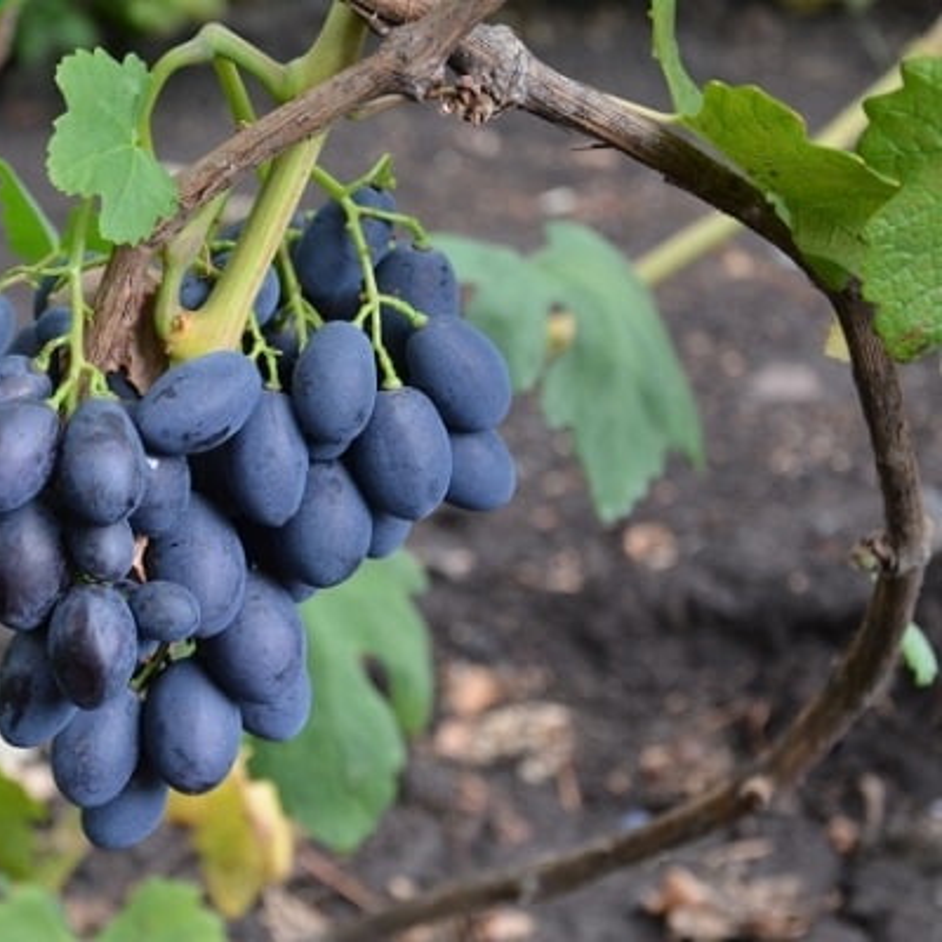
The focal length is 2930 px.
The real-world distance between the individual grape at pixel 203,564 and the hanging grape bunch at pixel 208,502 is approximately 1.9 cm.
In this image, the depth of the individual grape at pixel 203,564 is roughly 59.2 cm.
The segment joining the spot at 269,455 and the spot at 373,479 has a length of 3.2 cm.
From where the picture was taken, the hanging grape bunch at pixel 208,502 is about 60.7 cm away.
The spot at 269,455 sits 59.2 cm from the camera.
A string stretched from the spot at 81,453 to the spot at 17,441 would measure 1.3 cm.
From the lens, the spot at 17,441 is about 56.5 cm away.
